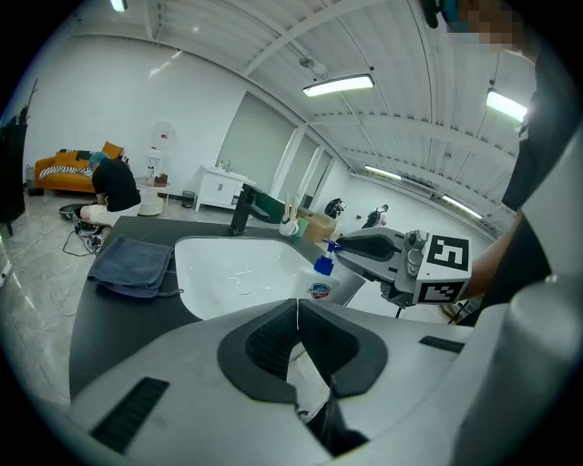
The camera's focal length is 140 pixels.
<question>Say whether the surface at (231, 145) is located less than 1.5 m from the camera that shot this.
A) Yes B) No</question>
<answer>B) No</answer>
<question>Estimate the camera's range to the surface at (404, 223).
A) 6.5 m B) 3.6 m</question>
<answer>B) 3.6 m</answer>
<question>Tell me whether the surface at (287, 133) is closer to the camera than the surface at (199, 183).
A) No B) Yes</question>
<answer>A) No</answer>
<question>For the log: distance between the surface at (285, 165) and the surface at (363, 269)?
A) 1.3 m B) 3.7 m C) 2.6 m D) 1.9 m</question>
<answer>B) 3.7 m</answer>
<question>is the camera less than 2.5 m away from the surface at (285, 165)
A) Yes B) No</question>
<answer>B) No</answer>
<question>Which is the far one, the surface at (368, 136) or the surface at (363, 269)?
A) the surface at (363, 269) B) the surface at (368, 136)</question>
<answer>B) the surface at (368, 136)</answer>
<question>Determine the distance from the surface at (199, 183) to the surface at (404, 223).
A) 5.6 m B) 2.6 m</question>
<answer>A) 5.6 m</answer>
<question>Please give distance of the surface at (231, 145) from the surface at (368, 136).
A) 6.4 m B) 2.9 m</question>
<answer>B) 2.9 m</answer>
